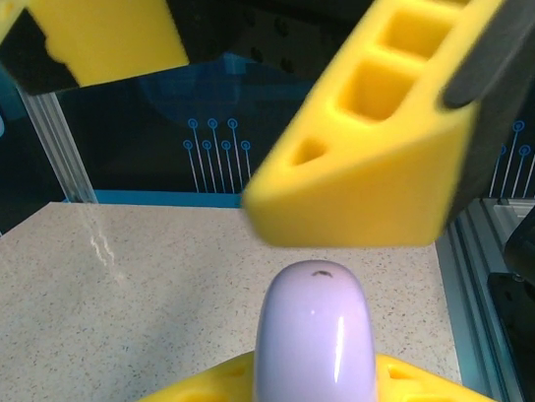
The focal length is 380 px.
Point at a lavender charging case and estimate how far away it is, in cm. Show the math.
Location: (315, 374)
Endpoints: (254, 366), (375, 366)
Apparent size = 375 − 254 = 121 px
Actual size ≈ 1.8 cm
Distance from the camera = focal length × actual size / apparent size = 380 × 1.8 / 121 = 5.7 cm
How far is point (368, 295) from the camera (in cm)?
47.5
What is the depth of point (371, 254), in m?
0.542
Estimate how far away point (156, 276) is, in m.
0.525
